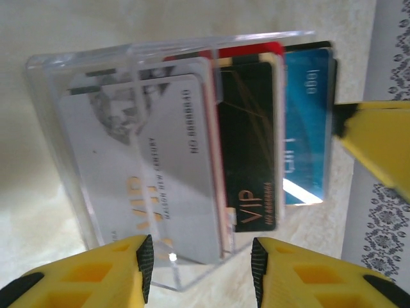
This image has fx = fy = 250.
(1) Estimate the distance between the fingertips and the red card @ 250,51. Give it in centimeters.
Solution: 8.2 centimeters
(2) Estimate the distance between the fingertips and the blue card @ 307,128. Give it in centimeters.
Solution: 8.4 centimeters
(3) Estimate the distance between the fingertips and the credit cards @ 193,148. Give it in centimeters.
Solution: 3.8 centimeters
